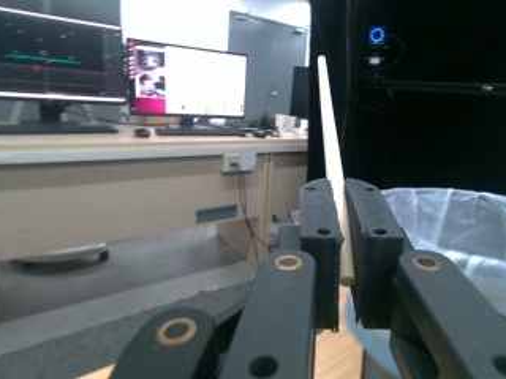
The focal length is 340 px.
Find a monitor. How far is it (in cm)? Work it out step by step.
Position in the image: (187, 79)
Opposite edges: (128, 78), (244, 94)
Apparent size = sqrt((244 - 128)**2 + (94 - 78)**2) = 117 px
Actual size ~ 59.1 cm
Distance from the camera = focal length * actual size / apparent size = 340 * 59.1 / 117 = 171.7 cm
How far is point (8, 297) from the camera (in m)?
1.480
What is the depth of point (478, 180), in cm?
122.4
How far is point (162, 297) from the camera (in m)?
1.579
